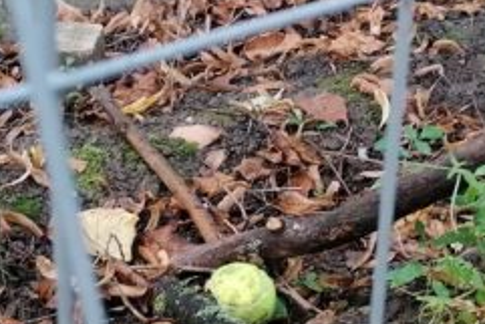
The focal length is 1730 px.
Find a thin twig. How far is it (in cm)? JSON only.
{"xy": [157, 166], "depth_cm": 216.8}
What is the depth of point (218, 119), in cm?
234.2
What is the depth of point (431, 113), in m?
2.335
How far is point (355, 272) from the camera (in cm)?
201.9
